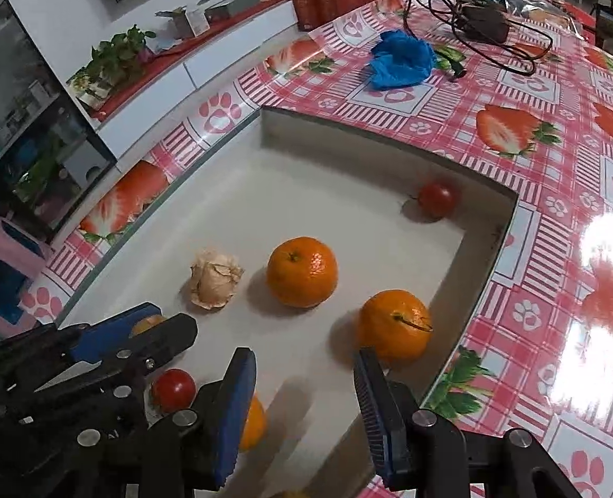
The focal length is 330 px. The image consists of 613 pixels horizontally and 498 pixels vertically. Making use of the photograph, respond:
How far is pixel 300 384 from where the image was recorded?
15.8 cm

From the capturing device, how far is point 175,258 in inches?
8.81

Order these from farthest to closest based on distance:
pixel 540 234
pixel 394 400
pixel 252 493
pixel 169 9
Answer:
pixel 169 9 → pixel 540 234 → pixel 252 493 → pixel 394 400

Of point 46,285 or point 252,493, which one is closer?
point 252,493

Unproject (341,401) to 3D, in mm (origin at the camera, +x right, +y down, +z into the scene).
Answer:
(17, 76, 149)

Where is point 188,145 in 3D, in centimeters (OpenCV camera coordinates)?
(-10.6, -9.6, 27.4)

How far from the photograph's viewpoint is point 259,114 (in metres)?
0.255

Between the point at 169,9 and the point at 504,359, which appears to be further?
the point at 169,9

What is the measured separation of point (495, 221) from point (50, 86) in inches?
58.81

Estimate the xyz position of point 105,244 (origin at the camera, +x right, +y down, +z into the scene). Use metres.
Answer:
(-0.168, -0.006, 0.236)

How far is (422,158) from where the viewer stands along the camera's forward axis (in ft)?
0.629

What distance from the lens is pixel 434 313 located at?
0.539 ft

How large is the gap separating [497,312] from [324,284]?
0.326 ft

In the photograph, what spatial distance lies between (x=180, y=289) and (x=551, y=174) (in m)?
0.293

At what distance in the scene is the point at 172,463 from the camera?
0.186ft

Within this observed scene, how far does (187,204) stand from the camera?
23.8 cm

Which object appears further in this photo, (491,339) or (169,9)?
(169,9)

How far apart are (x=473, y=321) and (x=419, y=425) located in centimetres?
11.3

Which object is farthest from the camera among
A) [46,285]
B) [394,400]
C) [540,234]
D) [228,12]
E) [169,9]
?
[228,12]

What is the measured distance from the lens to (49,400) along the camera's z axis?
0.079 meters

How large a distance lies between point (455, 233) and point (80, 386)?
0.693 ft

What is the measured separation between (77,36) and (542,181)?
1.796 metres

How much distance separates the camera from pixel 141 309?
165mm
